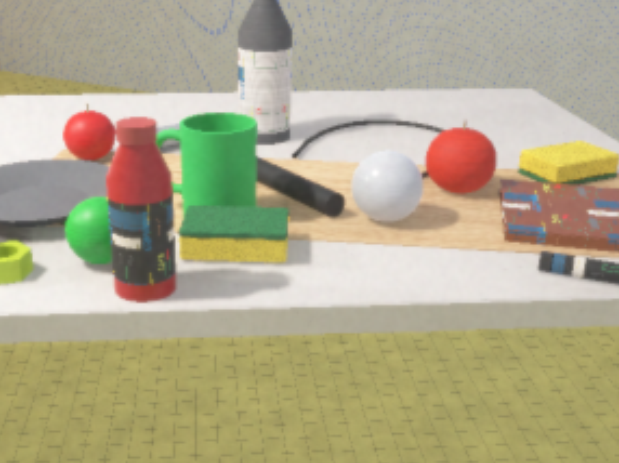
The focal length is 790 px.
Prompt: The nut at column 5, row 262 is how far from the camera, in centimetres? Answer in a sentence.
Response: Looking through the camera, the nut at column 5, row 262 is about 61.2 centimeters away.

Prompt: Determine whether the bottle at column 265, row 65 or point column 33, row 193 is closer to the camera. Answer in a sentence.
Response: Of the bottle at column 265, row 65 and point column 33, row 193, the lower depth value goes to point column 33, row 193.

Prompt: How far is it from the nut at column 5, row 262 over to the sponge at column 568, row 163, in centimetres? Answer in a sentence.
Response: The direct distance between the nut at column 5, row 262 and the sponge at column 568, row 163 works out to 57.2 centimeters.

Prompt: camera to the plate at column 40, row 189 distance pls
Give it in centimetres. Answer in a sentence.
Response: The camera depth at the plate at column 40, row 189 is 79.9 centimeters.

